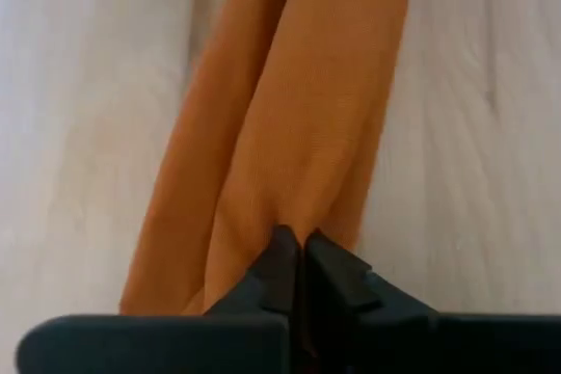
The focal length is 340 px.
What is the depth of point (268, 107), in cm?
11.8
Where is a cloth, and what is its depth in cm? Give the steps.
Position in the image: (269, 160)
Opposite edges: (173, 131), (368, 186)
Apparent size = √((368 − 173)² + (186 − 131)²) = 203 px
Real size ≈ 7.3 cm
Distance = focal length × real size / apparent size = 340 × 7.3 / 203 = 12.2 cm
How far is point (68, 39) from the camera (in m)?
0.150
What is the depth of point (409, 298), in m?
0.063
